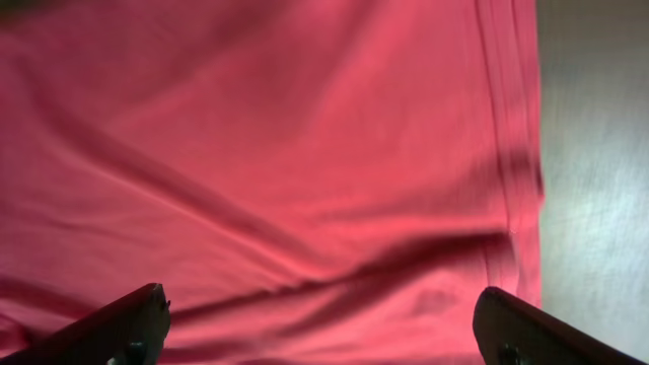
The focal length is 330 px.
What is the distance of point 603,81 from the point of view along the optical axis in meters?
0.158

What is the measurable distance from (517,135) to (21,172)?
35.3 centimetres

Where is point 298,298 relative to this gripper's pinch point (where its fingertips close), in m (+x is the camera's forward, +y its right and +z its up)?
(0.151, -0.017, -0.053)

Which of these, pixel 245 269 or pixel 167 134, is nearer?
pixel 167 134

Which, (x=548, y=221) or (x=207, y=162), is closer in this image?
(x=548, y=221)

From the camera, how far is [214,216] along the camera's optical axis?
234 mm

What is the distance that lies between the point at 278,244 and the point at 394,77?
5.28 inches

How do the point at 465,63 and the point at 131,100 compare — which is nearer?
the point at 465,63

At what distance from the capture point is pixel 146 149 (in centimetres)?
22.6

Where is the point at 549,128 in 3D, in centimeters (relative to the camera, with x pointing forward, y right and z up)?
(17.0, 11.9, 2.8)

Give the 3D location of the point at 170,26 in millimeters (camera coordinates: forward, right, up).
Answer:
(192, -88, 91)

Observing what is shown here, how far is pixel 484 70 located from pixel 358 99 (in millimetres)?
66

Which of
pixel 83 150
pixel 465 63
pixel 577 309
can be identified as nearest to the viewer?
pixel 465 63

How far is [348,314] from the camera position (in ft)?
0.790

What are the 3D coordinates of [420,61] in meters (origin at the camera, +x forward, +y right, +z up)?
(0.172, 0.052, 0.063)

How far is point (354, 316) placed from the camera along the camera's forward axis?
0.241 m

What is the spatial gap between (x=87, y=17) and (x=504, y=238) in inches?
11.28

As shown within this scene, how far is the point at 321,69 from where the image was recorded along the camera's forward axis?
183 millimetres

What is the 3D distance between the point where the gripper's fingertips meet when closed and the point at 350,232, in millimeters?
123

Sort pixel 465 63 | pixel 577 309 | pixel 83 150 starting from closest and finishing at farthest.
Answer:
pixel 465 63, pixel 577 309, pixel 83 150

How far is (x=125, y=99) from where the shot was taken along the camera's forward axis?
0.707 ft

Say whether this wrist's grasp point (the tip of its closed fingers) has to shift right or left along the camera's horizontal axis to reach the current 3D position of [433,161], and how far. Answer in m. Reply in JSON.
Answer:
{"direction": "right", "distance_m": 0.065}

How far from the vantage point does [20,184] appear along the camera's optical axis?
26.3 centimetres

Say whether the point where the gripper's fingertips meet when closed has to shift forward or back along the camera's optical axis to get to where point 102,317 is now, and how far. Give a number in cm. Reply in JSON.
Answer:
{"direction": "back", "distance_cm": 2.5}

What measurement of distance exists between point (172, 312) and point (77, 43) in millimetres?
215

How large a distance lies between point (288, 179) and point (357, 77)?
76mm

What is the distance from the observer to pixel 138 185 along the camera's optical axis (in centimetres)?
23.9
